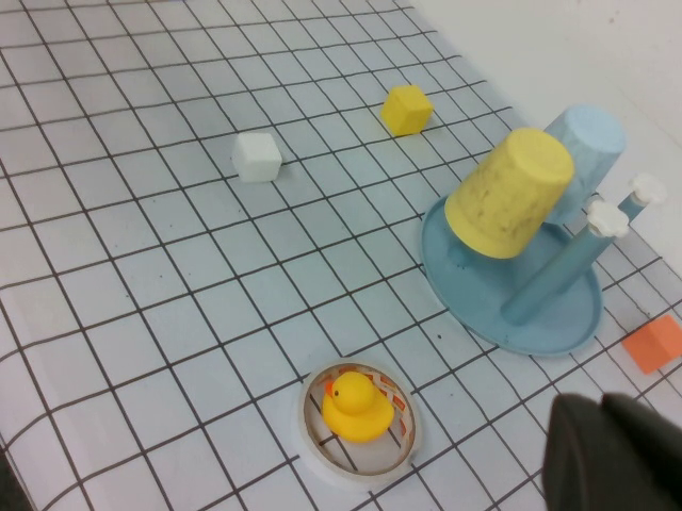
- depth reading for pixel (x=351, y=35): 738 mm
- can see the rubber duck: yes
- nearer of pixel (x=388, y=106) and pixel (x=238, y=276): pixel (x=238, y=276)
